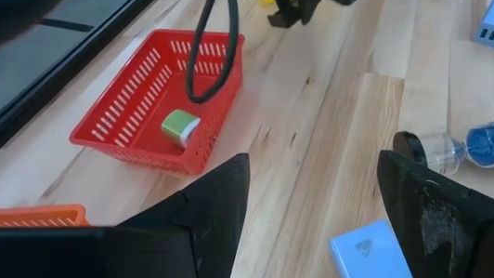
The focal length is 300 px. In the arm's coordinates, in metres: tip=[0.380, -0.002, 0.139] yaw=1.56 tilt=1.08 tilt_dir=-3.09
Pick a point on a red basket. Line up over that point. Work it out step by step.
Red basket: pixel (117, 129)
Where the gripper would land: (325, 273)
Offset right in the image: about -0.193 m
Offset up in the image: about 0.124 m
Image right, in the arm's axes = (cos(yaw), sin(yaw)) = (cos(1.56), sin(1.56)) = (0.011, 1.000)
Image up, in the arm's axes = (-sin(yaw), cos(yaw)) = (-1.000, 0.011)
Move = offset right * image right + offset up * image up = -0.193 * (0.011, 1.000) + 0.124 * (-1.000, 0.011) = (-0.126, -0.192) m
New position = tip + move = (0.380, -0.002) + (-0.126, -0.192) = (0.254, -0.194) m
Distance to move = sqrt((-0.126)^2 + (-0.192)^2) = 0.230 m
Already lined up (within 0.02 m)? 0.230 >= 0.02, so no
